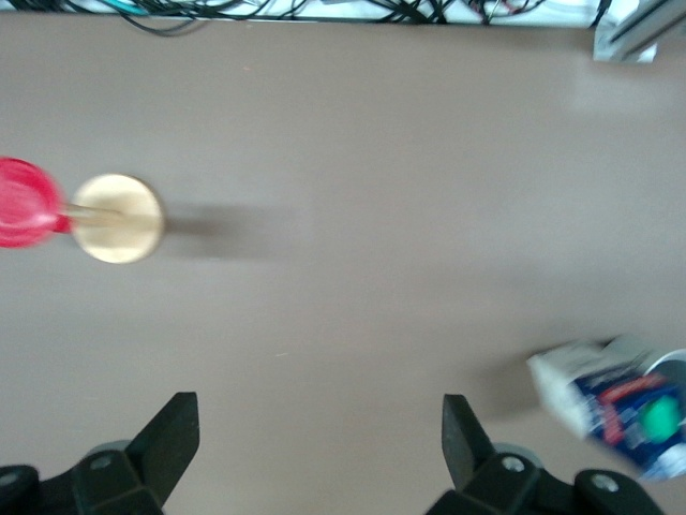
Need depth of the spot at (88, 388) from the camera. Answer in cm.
60 centimetres
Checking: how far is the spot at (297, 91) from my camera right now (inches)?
23 inches
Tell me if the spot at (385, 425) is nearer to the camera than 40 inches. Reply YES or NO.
YES
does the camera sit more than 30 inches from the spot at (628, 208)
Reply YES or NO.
NO
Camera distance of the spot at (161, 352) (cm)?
60 centimetres
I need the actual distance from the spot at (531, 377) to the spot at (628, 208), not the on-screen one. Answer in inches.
11 inches
